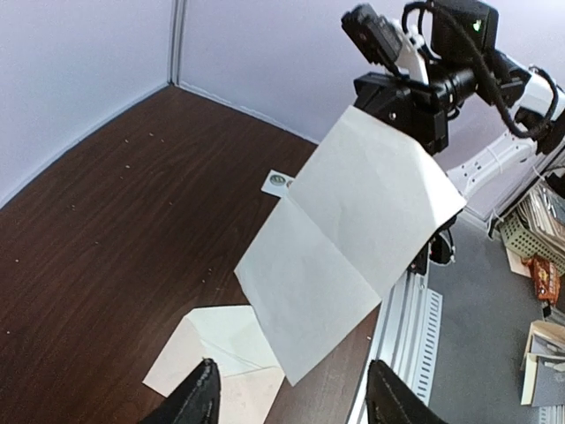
Measured along the approach axis, the fingertips are short of the envelope @ [224, 335] by 22.0 centimetres.
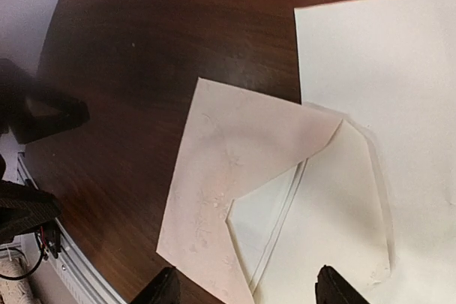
Measured along the approach axis, the fingertips are short of the envelope @ [277, 197] by 7.1 centimetres.
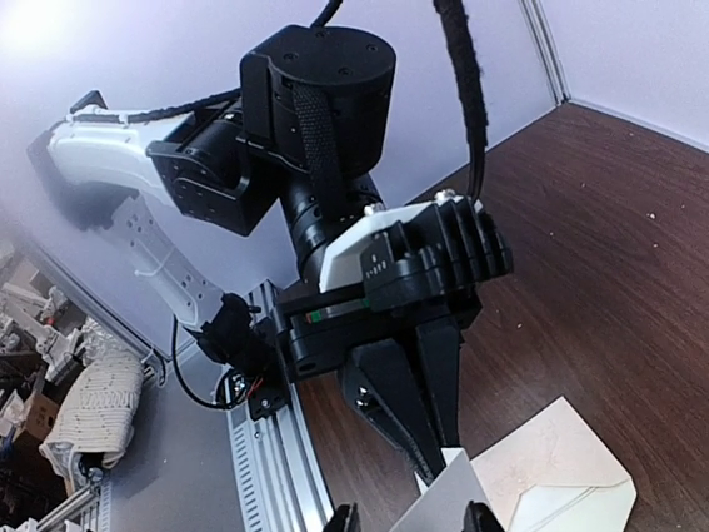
Measured along the approach axis, the fingertips are short of the envelope @ [562, 495] by 17.2 centimetres.
